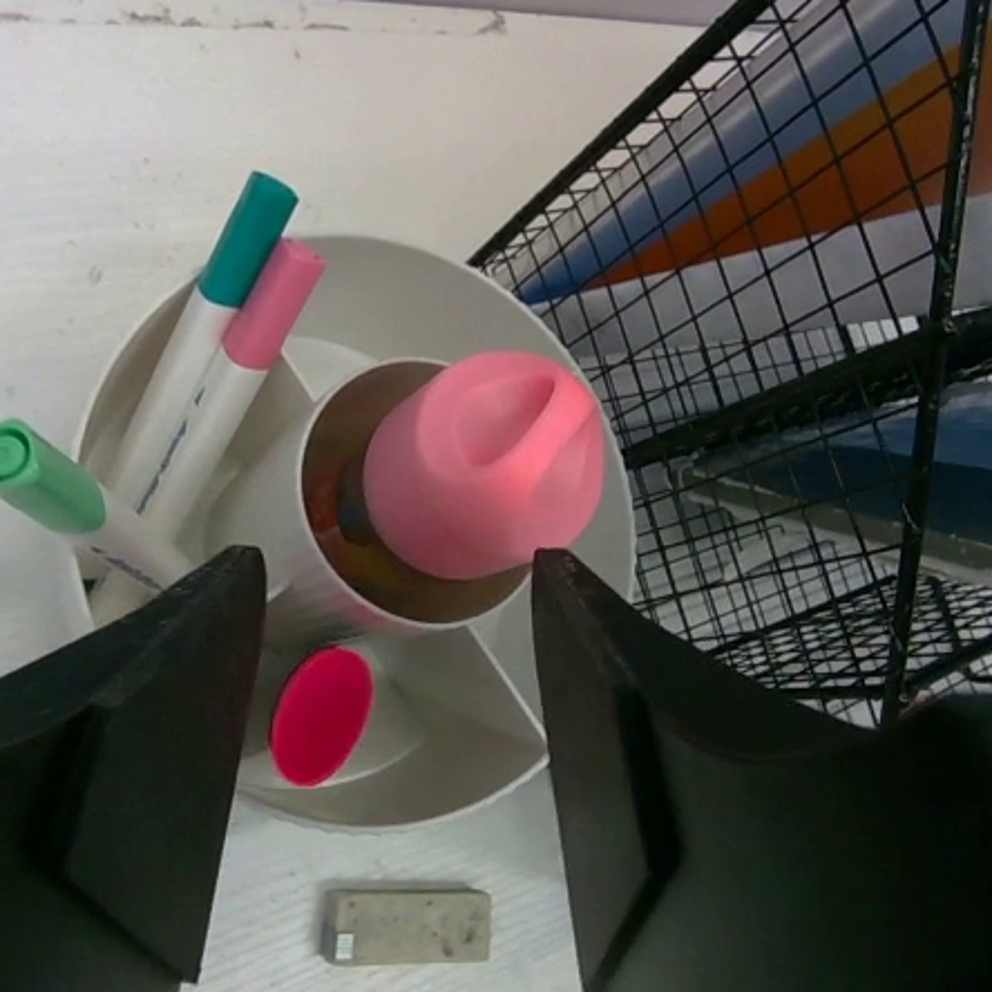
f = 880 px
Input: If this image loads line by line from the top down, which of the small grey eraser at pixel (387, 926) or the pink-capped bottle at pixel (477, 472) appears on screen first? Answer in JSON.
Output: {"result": "the pink-capped bottle"}
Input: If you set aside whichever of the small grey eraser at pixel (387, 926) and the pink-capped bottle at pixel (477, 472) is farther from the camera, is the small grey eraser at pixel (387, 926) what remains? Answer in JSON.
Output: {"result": "no"}
